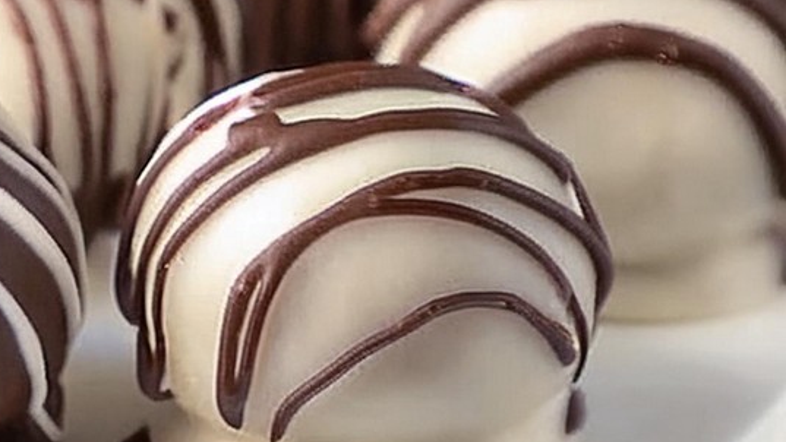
Work out how far the white chocolate coated truffle @ (357,289) is from the camera's viewpoint. Answer in a sentence. Answer: It's about 275 mm away.
What's the depth of the point at (650,395) in this frame? Tell me briefly. Answer: 301 mm.
410 mm: is the point at (409,302) farther than that from the camera? True or false? Answer: False.
Give the depth of the point at (432,360) relative to the camera. Tell me briefly. Answer: Depth: 276 mm.
Report the depth value at the point at (741,161). Tell me briefly. Answer: Maybe 307 mm.
Estimate the true distance between the white chocolate coated truffle @ (357,289) and the point at (409,302). Tell me briefly. Answer: Just about 3 mm.
Measure the straight-line distance from the point at (650,395) to the point at (432,360). Tell me briefly. Answer: approx 31 mm
